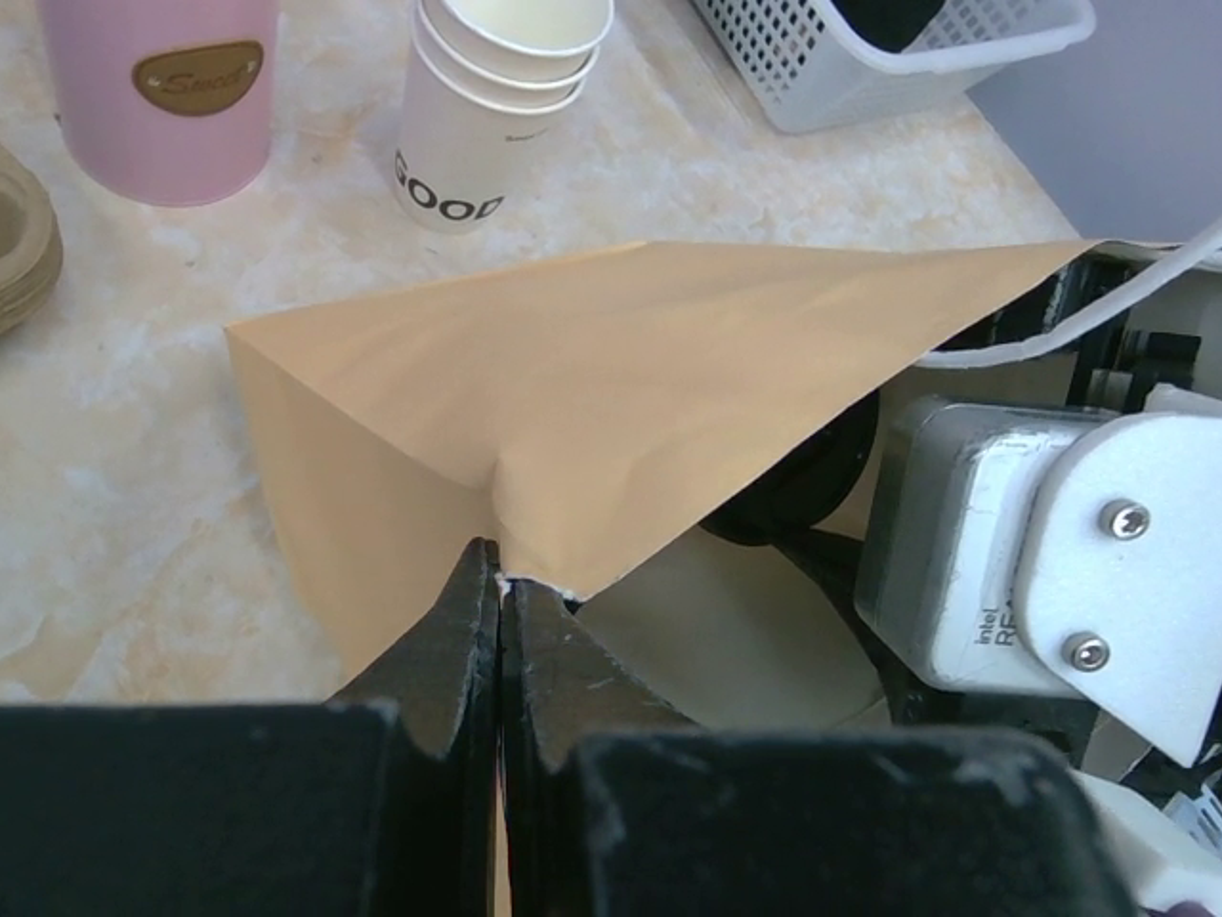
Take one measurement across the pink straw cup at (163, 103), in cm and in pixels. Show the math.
Physical size ≈ 9.8 cm
Edges: (58, 103), (272, 103)
Apparent size = 272 - 58 = 214 px
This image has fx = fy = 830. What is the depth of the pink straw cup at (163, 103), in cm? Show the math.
Depth = focal length × physical size / apparent size = 830 × 9.8 / 214 = 38.0 cm
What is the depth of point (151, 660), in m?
0.347
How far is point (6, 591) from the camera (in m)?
0.340
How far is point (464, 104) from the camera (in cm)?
37.5
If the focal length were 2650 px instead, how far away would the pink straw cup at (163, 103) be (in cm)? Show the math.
Depth = focal length × physical size / apparent size = 2650 × 9.8 / 214 = 121.4 cm
